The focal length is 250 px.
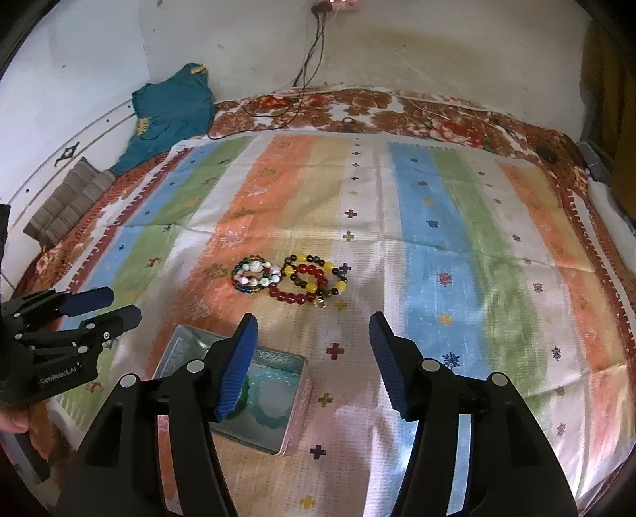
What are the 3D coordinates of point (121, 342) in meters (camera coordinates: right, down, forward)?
(-0.287, 0.120, 0.256)

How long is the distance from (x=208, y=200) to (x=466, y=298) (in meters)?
0.490

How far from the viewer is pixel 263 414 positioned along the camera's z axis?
0.211 metres

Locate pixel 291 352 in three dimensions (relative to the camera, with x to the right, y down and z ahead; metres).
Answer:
(-0.029, 0.104, 0.264)

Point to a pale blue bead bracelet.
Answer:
(274, 414)

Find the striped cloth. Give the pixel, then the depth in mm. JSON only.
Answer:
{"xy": [456, 259], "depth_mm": 324}

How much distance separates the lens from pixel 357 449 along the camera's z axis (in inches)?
6.96

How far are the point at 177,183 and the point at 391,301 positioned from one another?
1.852 ft

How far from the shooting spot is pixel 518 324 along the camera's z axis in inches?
9.63

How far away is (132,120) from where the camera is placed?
762mm

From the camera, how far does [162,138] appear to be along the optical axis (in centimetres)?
68.2

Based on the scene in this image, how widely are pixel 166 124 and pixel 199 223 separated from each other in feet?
2.065

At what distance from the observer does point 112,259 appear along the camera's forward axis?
376 millimetres

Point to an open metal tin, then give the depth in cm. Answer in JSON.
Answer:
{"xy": [174, 346], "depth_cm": 20.9}

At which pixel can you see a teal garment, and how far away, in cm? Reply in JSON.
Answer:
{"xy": [171, 111], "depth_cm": 72.6}

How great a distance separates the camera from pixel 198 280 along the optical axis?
33.2 cm

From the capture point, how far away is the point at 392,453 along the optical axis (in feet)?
0.573

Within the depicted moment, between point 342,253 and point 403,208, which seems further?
point 403,208

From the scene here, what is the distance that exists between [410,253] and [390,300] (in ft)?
0.276

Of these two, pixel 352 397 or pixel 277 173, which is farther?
pixel 277 173

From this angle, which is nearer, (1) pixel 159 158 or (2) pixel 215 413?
(2) pixel 215 413
